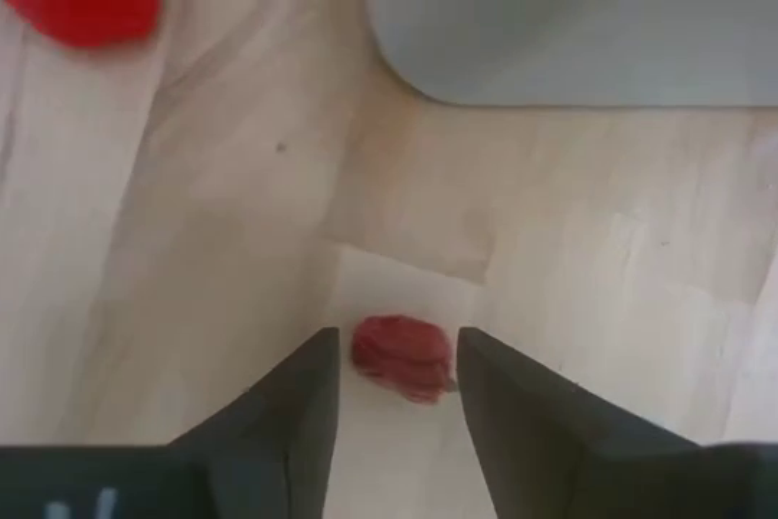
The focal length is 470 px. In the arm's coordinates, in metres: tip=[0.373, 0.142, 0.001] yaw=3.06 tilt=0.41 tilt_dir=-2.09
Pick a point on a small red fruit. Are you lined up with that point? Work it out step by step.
Small red fruit: pixel (399, 358)
Going straight down, the gripper lands at: (396, 336)
Error right in the image ≈ 0.001 m
Error up in the image ≈ -0.005 m
Image right, in the arm's axes = (cos(yaw), sin(yaw)) = (cos(3.06), sin(3.06)) = (-0.997, 0.082)
Image up, in the arm's axes = (-sin(yaw), cos(yaw)) = (-0.082, -0.997)
Move = error right × image right + error up × image up = 0.001 × (-0.997, 0.082) + (-0.005) × (-0.082, -0.997) = (-0.001, 0.005) m
New position = tip + move = (0.373, 0.142) + (-0.001, 0.005) = (0.372, 0.147) m
Length of the move = √((-0.001)² + 0.005²) = 0.005 m
Lined up (within 0.02 m)? 0.005 < 0.02, so yes
